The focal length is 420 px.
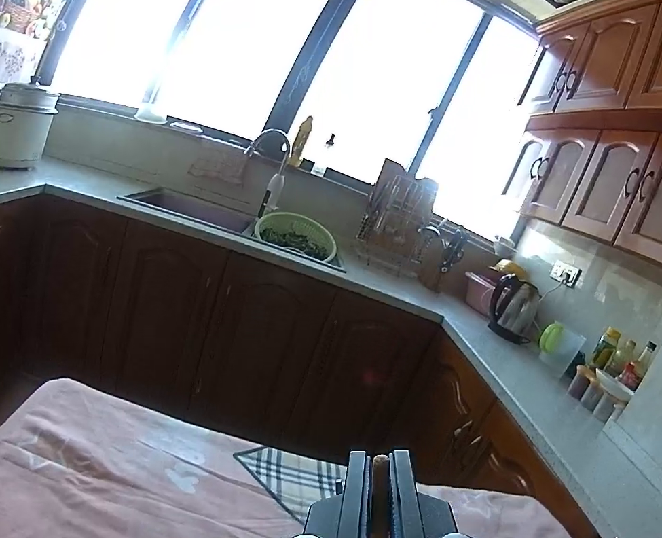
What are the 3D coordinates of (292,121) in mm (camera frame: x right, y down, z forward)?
(-161, -595, 1658)

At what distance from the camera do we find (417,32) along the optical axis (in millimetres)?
1618

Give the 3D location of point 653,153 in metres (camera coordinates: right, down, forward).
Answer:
(0.988, -0.418, 1.043)

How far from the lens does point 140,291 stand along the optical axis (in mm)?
1080

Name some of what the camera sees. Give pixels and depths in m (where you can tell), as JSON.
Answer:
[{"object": "pink cloth", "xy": [115, 504], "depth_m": 0.267}, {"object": "sink", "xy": [196, 208]}]

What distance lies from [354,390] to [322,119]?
1.07 metres

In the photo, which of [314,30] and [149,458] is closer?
[149,458]

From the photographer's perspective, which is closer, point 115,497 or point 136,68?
point 115,497

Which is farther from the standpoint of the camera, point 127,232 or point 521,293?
point 521,293

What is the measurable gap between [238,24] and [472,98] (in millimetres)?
1031

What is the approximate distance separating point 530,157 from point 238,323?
4.670 feet

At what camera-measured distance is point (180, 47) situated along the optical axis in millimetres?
1567

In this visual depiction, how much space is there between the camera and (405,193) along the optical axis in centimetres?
158.6

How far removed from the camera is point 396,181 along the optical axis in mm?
1582

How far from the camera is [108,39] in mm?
1529

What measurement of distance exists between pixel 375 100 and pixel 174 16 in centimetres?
95.8

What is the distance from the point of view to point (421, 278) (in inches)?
60.52

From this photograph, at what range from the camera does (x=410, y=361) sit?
1169 mm
